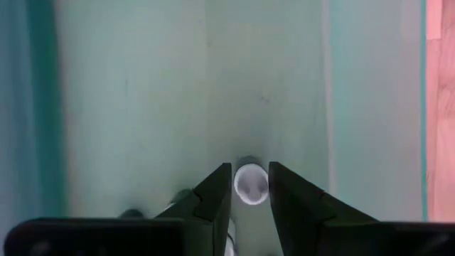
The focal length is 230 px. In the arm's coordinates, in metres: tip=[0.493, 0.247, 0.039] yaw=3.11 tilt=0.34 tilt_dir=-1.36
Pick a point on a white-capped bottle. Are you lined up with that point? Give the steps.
White-capped bottle: at (250, 183)
Going straight down, the gripper lands at: (250, 170)
Error right in the picture ≈ 0.000 m
Error up in the picture ≈ -0.005 m
Picture right, in the arm's axes = (cos(yaw), sin(yaw)) = (cos(3.11), sin(3.11)) = (-1.000, 0.032)
Picture up, in the arm's axes = (-sin(yaw), cos(yaw)) = (-0.032, -1.000)
Move = error right × picture right + error up × picture up = 0.000 × (-1.000, 0.032) + (-0.005) × (-0.032, -1.000) = (0.000, 0.005) m
Target = tip + move = (0.493, 0.247) + (0.000, 0.005) = (0.493, 0.252) m
Distance to move = √(0.000² + 0.005²) = 0.005 m
Lined up (within 0.02 m)? 0.005 < 0.02, so yes
